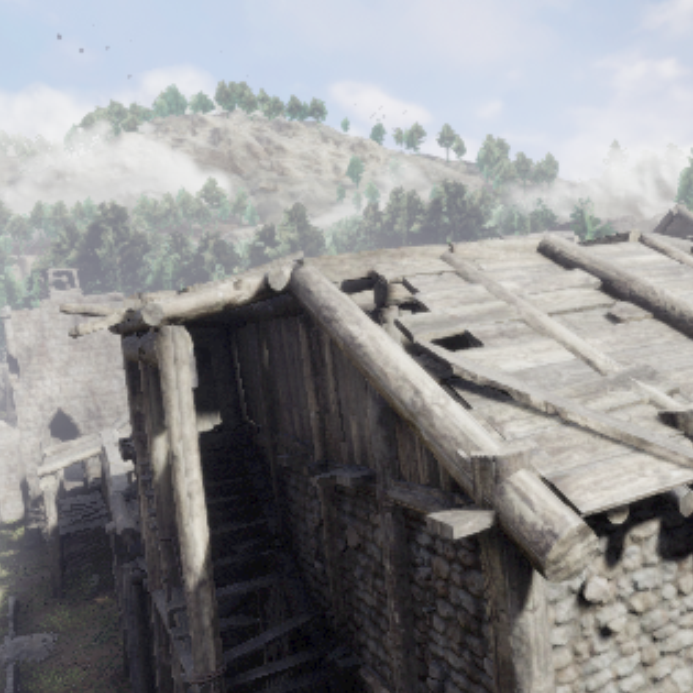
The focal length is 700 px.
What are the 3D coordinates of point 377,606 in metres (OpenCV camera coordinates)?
(0.45, 3.60, 9.61)

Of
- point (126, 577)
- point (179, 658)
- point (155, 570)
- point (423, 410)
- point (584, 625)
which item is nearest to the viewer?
point (584, 625)

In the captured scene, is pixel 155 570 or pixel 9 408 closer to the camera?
pixel 155 570

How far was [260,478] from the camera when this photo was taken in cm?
1449

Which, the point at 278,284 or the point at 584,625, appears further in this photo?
the point at 278,284

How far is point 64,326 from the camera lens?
38731 mm

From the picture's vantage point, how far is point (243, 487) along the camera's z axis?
15.3m

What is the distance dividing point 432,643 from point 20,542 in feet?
103

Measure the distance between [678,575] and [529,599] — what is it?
7.04 ft

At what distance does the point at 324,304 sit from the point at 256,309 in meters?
3.36

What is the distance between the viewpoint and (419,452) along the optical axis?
8.10 metres

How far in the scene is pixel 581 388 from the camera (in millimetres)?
8099

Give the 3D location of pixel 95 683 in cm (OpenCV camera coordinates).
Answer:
(-726, 990, 2103)

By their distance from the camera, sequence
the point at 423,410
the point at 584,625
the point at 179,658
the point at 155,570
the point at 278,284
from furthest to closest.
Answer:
the point at 155,570 > the point at 179,658 > the point at 278,284 > the point at 423,410 > the point at 584,625

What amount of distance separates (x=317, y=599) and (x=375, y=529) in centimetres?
330

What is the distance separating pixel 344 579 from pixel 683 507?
5.73 m

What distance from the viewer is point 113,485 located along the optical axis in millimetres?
20162

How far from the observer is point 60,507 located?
105 feet

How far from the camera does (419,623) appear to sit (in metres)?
8.37

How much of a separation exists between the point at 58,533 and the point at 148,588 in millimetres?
14773

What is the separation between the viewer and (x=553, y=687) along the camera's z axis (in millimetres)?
6433

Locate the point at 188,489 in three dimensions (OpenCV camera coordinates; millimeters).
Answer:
(-2235, 2077, 10284)

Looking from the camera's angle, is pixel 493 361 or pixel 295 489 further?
pixel 295 489
